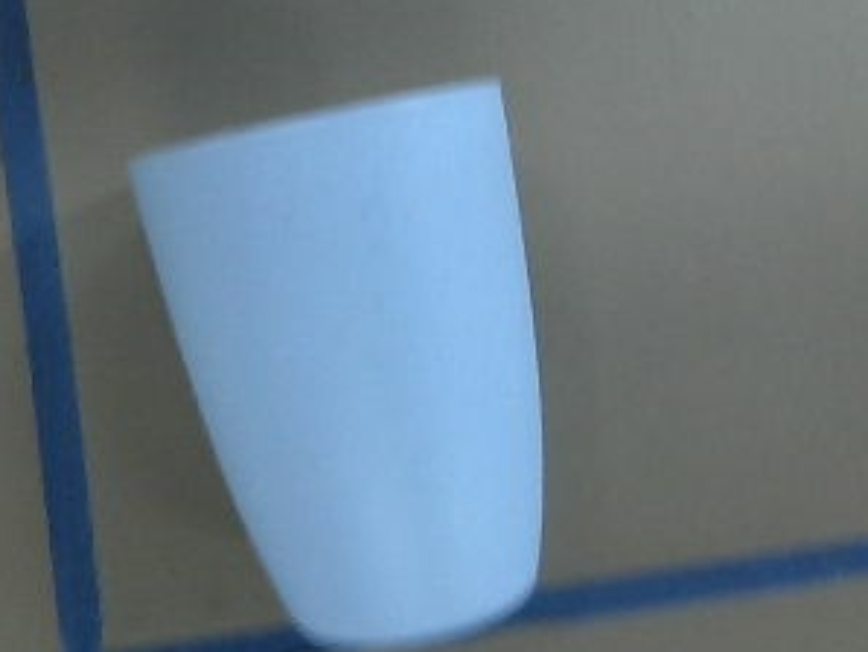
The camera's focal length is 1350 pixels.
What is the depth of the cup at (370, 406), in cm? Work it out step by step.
True size ~ 10.6 cm
Opposite edges: (312, 115), (418, 646)
Size in pixels = sqrt((418 - 312)**2 + (646 - 115)**2) = 541 px
Depth = focal length * true size / size in pixels = 1350 * 10.6 / 541 = 26.5 cm
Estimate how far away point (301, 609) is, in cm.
27.3
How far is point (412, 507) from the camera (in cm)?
25.9
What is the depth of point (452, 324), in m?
0.258
